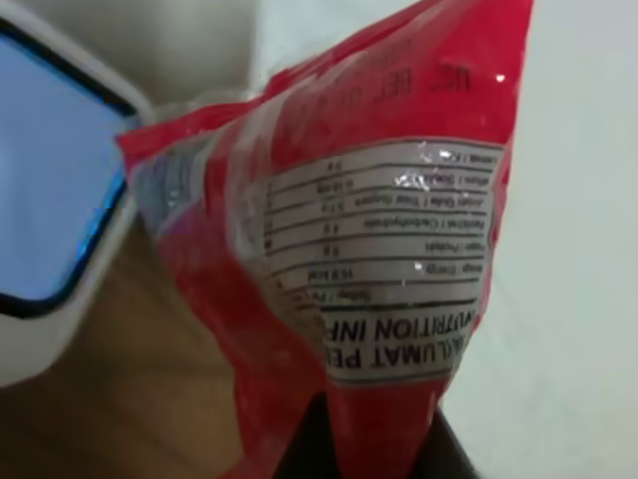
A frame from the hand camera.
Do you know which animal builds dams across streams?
The beaver
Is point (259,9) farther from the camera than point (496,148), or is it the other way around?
point (259,9)
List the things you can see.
Red packet, pale object with a blue panel, dark gripper tips
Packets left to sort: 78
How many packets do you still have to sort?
78 packets
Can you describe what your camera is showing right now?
A shiny, crumpled packet fills the middle of my view, with its printed nutrition label upside down and dark gripper tips at its base. To the left is part of a pale object with a blue, dark-edged panel. The background is blurry, brown at the lower left and pale on the right.
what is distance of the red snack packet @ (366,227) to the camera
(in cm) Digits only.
6.9
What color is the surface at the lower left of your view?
Brown
